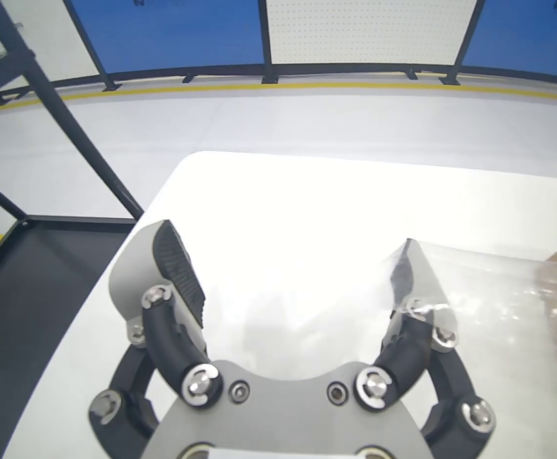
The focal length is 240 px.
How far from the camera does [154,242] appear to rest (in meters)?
0.095

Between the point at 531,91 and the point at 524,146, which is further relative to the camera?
the point at 531,91

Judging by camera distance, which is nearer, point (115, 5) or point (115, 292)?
point (115, 292)

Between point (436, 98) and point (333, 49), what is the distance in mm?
855

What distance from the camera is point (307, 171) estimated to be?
295 millimetres

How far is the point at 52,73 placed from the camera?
168.2 cm

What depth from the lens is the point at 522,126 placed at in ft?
4.559

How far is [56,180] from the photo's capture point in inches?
47.99

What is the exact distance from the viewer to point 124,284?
0.084 metres

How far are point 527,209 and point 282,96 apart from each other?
1798 millimetres

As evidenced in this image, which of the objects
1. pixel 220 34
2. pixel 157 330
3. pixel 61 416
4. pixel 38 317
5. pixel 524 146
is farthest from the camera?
pixel 220 34

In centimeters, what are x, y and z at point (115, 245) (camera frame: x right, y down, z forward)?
(-36.0, 3.6, 51.9)

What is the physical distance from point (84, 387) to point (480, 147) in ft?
5.964

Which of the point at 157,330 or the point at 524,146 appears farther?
the point at 524,146

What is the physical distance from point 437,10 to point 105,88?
2.626 metres

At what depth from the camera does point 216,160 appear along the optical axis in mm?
323

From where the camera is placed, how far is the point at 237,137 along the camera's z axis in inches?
56.86

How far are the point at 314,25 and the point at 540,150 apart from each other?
1708 mm

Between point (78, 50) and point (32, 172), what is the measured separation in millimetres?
1016

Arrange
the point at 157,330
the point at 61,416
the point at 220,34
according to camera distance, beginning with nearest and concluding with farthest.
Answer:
the point at 157,330 < the point at 61,416 < the point at 220,34

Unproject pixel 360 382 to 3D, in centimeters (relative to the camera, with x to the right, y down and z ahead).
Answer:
(2.0, 3.7, 5.5)

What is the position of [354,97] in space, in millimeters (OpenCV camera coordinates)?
(552, -966, 1674)

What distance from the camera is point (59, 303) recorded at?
451 millimetres
